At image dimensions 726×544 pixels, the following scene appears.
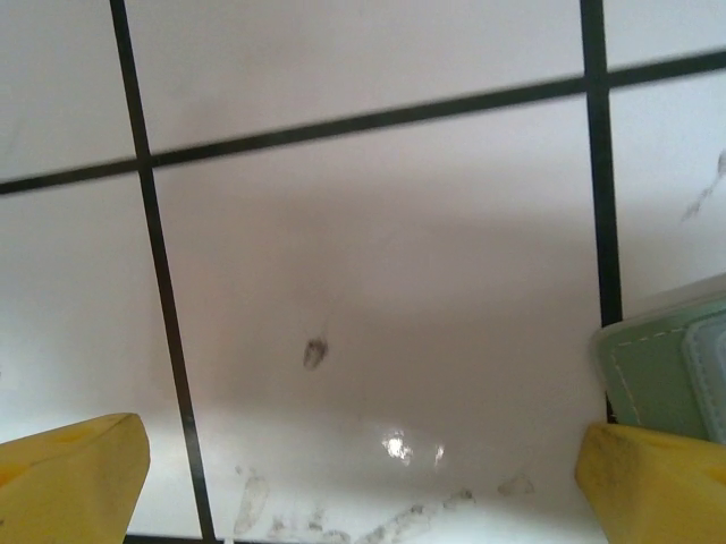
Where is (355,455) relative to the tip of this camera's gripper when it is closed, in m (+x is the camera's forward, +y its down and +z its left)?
(0.011, 0.008, 0.003)

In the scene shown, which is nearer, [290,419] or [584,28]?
[584,28]

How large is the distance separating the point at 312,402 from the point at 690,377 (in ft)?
0.253

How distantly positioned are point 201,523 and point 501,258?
0.337ft

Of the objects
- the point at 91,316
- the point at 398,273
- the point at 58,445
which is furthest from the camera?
the point at 91,316

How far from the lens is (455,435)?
9.9cm

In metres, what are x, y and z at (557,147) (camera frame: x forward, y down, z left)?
(0.086, -0.025, -0.038)

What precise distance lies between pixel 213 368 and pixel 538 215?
0.083m

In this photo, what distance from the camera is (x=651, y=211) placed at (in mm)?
84

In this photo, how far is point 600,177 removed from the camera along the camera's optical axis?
8.5cm

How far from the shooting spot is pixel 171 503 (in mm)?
119

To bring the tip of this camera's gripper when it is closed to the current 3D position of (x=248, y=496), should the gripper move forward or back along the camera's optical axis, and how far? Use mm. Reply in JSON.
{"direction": "forward", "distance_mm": 20}

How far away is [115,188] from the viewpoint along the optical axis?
0.110 metres

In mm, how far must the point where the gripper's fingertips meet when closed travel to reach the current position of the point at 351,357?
18

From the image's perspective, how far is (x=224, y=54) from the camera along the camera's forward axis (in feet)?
0.325

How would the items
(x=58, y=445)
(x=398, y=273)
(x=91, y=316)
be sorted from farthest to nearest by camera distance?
(x=91, y=316) → (x=398, y=273) → (x=58, y=445)

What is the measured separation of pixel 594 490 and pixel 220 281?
94mm

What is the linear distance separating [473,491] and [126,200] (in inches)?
4.21

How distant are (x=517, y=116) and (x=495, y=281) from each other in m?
0.033

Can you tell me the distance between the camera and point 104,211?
0.112 metres

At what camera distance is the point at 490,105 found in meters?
0.088

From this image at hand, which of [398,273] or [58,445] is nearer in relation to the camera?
[58,445]

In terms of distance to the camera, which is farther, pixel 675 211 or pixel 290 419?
pixel 290 419

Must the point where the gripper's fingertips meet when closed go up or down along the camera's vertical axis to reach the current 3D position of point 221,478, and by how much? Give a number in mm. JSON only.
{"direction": "down", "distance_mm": 18}

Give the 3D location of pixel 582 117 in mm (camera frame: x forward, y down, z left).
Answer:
(85, -30, -42)

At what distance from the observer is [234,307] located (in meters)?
0.107

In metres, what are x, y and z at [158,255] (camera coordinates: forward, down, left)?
(0.110, -0.005, 0.050)
